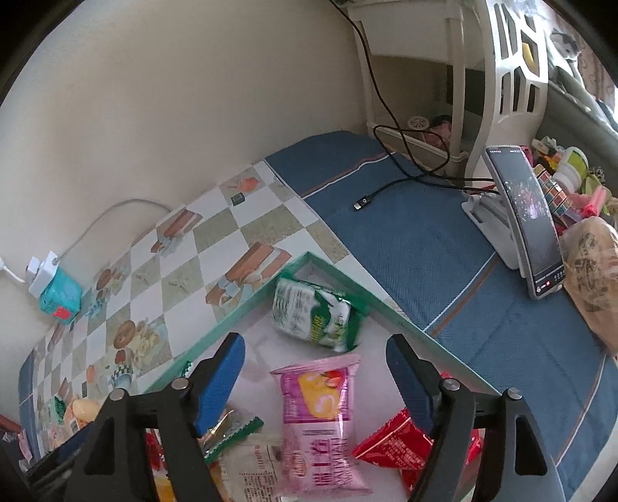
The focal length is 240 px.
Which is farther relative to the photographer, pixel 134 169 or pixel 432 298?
pixel 134 169

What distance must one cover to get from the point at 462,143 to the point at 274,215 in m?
0.316

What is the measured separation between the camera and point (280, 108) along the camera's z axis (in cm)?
35.5

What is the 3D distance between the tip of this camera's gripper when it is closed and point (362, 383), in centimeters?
7.1

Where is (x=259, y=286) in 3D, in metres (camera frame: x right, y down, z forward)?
(-0.055, 0.014, 0.239)

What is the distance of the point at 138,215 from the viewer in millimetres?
339

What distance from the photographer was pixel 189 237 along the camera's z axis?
314 millimetres

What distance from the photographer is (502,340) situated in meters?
0.156

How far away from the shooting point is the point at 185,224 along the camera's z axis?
1.087 feet

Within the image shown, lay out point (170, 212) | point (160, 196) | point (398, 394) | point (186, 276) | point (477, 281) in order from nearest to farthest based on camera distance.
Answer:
point (398, 394) → point (477, 281) → point (186, 276) → point (160, 196) → point (170, 212)

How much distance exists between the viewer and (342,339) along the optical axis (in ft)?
0.552

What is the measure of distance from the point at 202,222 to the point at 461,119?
42.3 cm

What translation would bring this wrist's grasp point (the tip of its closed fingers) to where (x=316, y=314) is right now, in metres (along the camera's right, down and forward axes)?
(0.002, -0.005, 0.048)

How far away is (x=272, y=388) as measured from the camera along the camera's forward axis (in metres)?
0.177

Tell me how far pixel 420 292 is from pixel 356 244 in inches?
3.30

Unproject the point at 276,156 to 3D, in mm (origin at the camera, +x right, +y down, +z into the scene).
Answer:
(-67, -212, 395)

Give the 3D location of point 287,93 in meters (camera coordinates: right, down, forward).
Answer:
(-0.045, -0.323, 0.338)

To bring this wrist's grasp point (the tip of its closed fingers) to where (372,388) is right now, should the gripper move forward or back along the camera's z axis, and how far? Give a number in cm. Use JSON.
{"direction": "forward", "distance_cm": 3.3}

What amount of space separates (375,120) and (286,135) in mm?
186

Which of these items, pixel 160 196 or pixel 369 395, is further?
pixel 160 196

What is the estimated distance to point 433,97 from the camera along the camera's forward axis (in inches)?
18.39

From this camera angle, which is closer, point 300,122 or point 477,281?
point 477,281

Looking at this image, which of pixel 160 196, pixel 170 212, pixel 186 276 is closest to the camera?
pixel 186 276

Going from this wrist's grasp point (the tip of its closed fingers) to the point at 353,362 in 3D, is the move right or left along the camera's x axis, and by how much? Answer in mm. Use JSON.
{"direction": "right", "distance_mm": 28}

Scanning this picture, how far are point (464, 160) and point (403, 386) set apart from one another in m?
0.371

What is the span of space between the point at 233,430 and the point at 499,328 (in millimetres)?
241

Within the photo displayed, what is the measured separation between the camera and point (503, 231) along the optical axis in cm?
20.7
